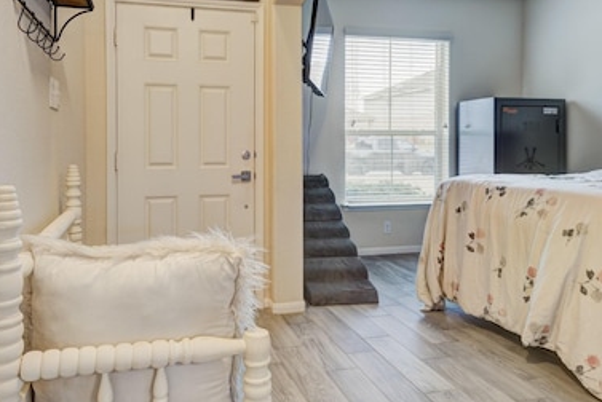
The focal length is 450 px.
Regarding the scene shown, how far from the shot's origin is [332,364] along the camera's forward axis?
2.53 metres

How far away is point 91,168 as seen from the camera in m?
2.72

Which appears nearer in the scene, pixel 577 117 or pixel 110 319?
pixel 110 319

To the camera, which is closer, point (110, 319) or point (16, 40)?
point (110, 319)

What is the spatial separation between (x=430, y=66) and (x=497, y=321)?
10.1 feet

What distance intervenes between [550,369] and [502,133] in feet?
8.52

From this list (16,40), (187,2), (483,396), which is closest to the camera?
(16,40)

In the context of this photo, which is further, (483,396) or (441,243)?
(441,243)

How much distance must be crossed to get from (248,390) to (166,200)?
6.94ft

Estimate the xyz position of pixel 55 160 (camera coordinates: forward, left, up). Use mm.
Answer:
(1907, 1123, 184)

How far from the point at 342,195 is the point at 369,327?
1.97 metres

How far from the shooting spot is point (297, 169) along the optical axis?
3075 mm

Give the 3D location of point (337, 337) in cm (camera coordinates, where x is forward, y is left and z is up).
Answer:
(286, -20, -80)

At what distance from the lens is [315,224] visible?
12.7ft

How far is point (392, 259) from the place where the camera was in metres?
4.85

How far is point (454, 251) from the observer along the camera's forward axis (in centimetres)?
321

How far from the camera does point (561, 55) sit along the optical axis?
4.96 m

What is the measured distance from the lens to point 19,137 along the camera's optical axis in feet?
4.24

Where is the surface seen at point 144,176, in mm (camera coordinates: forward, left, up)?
(2835, 1035, 165)

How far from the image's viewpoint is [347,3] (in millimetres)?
4564

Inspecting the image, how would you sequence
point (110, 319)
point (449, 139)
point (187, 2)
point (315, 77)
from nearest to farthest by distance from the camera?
point (110, 319) → point (187, 2) → point (315, 77) → point (449, 139)

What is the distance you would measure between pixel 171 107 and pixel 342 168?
2329mm

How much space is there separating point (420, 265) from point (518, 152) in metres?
2.02
